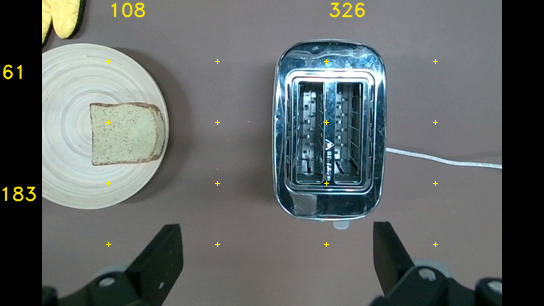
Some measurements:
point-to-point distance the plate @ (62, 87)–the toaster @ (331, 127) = 51.4 cm
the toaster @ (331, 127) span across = 15.3 cm
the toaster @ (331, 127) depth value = 44.0 cm
